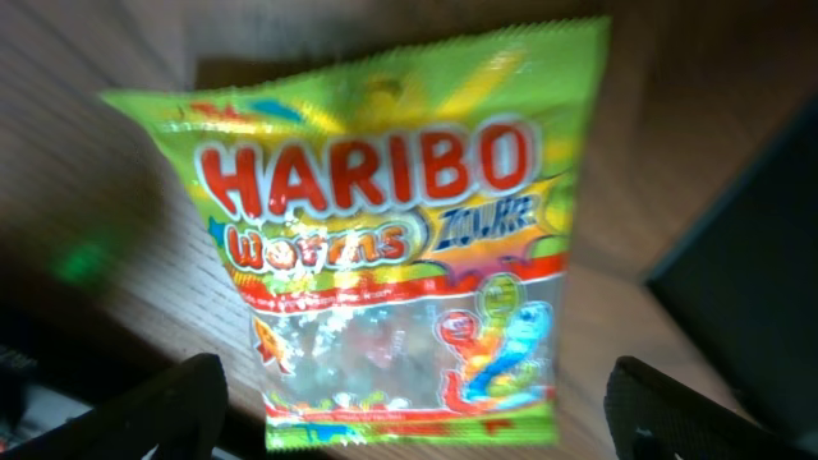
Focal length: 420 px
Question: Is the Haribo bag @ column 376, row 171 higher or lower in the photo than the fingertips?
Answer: higher

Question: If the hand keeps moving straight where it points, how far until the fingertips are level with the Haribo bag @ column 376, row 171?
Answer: about 5.7 cm

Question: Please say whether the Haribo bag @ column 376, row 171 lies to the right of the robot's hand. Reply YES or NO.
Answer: NO

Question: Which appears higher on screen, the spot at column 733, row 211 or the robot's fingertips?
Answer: the spot at column 733, row 211

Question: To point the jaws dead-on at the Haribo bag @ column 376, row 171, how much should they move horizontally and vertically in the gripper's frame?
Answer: 1.0 cm left, then 3.1 cm up

